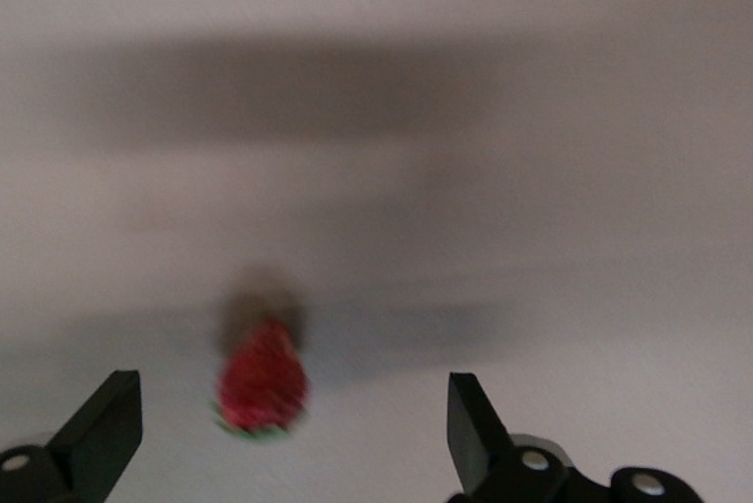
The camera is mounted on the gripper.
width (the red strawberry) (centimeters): 2.8
